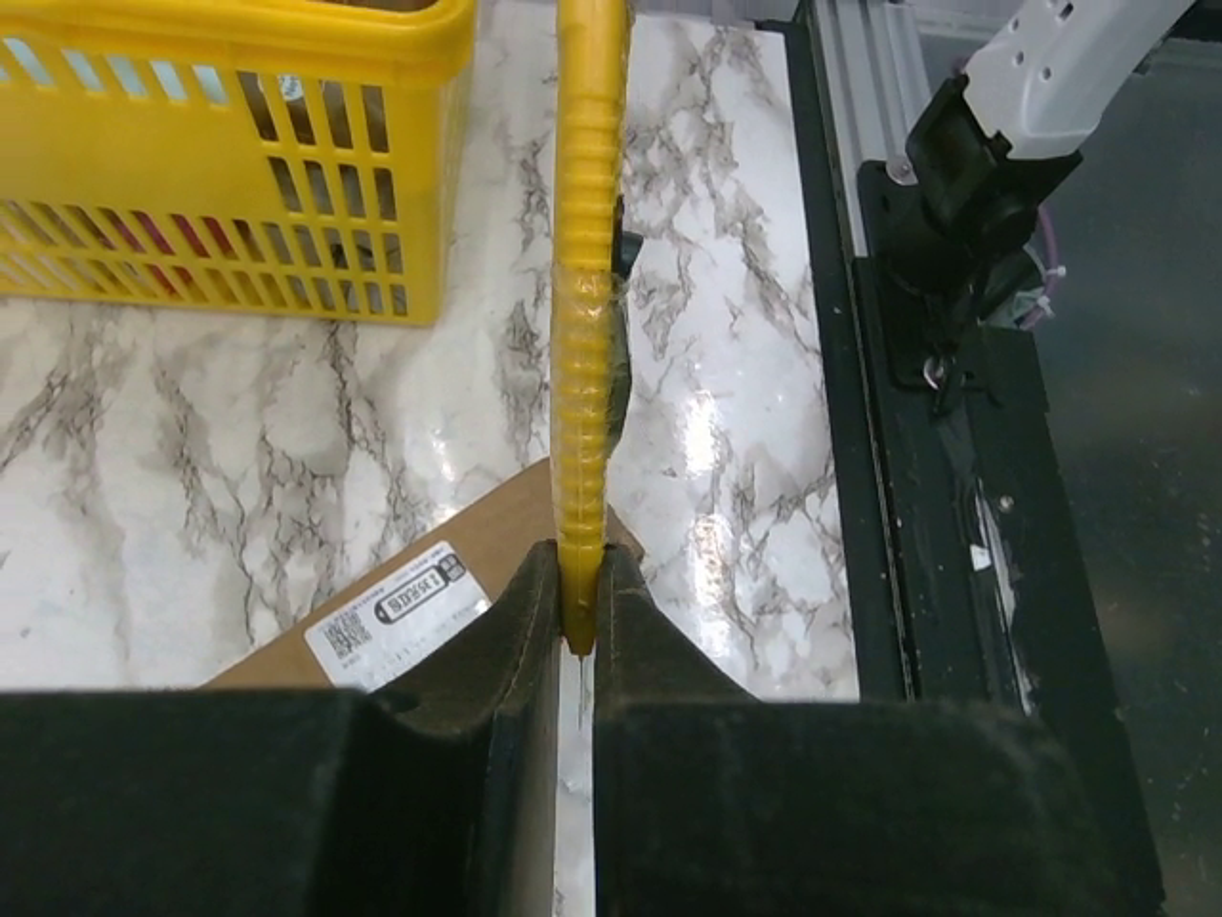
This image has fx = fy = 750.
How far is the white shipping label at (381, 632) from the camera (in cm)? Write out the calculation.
Real size: about 7.6 cm
Endpoints: (324, 671), (471, 574)
Apparent size = sqrt((471 - 324)^2 + (671 - 574)^2) = 176 px
Depth = focal length * real size / apparent size = 750 * 7.6 / 176 = 32.4 cm
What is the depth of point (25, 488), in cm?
41.5
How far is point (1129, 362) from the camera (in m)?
0.549
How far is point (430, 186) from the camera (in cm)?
34.7
